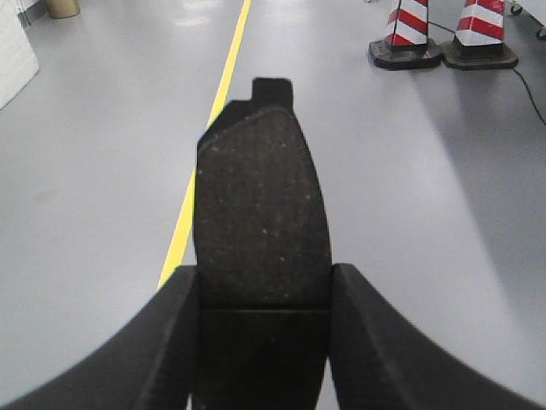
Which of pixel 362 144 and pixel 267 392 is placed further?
pixel 362 144

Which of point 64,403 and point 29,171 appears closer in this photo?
point 64,403

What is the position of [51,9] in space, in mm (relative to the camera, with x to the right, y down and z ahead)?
(-1766, -1564, 3677)

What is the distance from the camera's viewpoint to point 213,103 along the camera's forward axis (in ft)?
7.78

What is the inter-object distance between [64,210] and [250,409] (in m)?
1.82

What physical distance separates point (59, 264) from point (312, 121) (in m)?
1.22

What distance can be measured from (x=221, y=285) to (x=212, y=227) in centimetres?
1.5

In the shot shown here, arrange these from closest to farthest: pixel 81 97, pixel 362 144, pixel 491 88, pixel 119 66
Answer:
pixel 362 144 → pixel 491 88 → pixel 81 97 → pixel 119 66

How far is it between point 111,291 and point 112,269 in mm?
97

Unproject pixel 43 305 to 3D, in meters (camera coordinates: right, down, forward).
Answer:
(-0.692, 0.303, 1.437)

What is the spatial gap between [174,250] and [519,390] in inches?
40.87

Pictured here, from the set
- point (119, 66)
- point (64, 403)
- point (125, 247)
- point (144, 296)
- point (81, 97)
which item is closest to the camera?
point (64, 403)

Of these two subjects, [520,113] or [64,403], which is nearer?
[64,403]

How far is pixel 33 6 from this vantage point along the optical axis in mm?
3645

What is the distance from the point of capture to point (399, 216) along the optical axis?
164.6cm

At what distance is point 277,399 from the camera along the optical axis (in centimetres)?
13.2

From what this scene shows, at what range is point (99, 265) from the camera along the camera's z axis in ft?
5.08

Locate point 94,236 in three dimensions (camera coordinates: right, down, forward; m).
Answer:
(-0.626, 0.110, 1.655)

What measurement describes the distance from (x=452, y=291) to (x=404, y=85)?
134.6 centimetres

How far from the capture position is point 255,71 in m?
2.63

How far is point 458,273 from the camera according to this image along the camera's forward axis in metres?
1.44

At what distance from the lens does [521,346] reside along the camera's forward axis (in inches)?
49.00

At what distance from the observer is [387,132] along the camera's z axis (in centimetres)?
206.3
